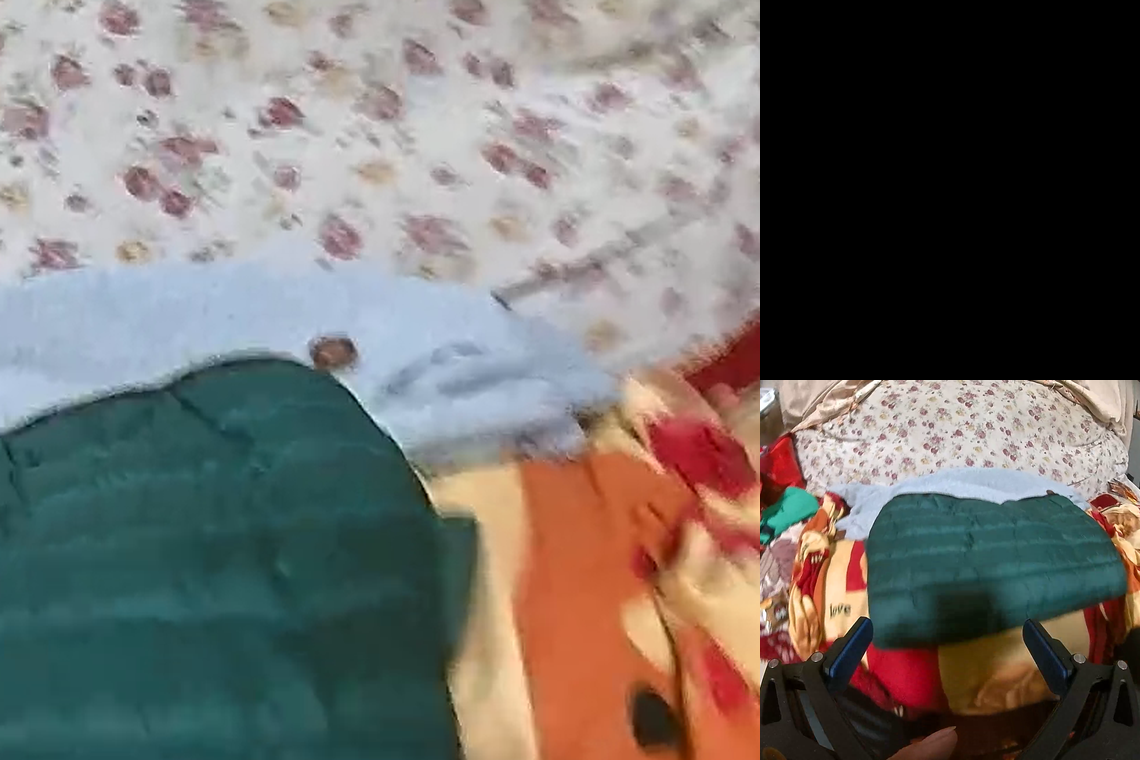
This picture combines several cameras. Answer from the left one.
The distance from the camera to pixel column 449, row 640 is 26.0 centimetres.
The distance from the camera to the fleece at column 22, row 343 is 53.4 centimetres.
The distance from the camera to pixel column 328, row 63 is 62.2 centimetres.
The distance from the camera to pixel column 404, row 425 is 47.7 centimetres.
